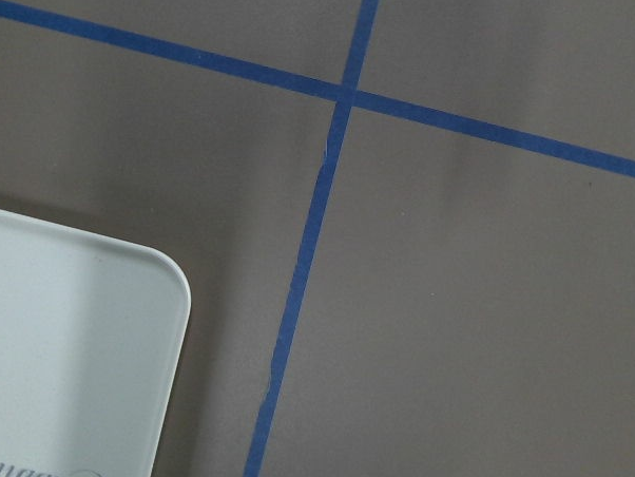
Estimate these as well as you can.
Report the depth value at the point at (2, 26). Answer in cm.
29.0 cm
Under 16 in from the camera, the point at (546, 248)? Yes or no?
yes
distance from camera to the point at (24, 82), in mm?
294 mm
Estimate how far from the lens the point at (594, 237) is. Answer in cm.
31.5 cm
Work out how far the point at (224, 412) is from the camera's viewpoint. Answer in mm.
319 mm
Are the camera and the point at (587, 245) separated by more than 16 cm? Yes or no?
yes
